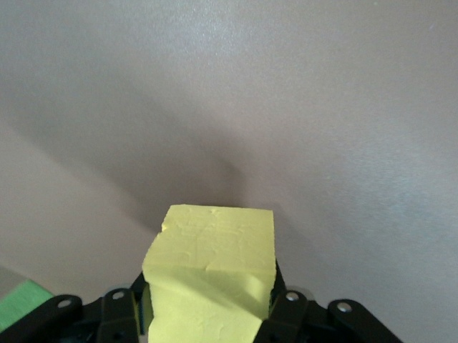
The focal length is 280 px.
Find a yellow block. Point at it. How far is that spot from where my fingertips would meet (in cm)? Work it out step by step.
Where the fingertips would meet: pixel (213, 279), depth ~ 16.4 cm
Yellow block: pixel (209, 264), depth ~ 12.2 cm
Ahead = object depth - fingertip depth = 12.2 - 16.4 = -4.2 cm
Right of the fingertips ~ 0.1 cm
Down from the fingertips ~ -2.2 cm
Total distance = sqrt(ahead**2 + right**2 + down**2) = sqrt((-4.2)**2 + 0.1**2 + (-2.2)**2) = 4.7 cm
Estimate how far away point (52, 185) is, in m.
0.225
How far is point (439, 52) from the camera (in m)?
0.170
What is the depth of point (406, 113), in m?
0.181
